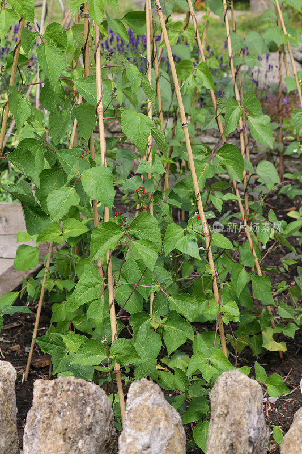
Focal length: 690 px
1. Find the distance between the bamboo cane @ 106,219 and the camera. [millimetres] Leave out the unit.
2044
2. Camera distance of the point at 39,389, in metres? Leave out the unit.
1.84
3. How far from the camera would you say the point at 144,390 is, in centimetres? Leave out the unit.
184
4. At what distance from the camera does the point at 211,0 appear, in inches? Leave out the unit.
104
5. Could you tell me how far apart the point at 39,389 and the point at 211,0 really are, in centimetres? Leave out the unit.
161
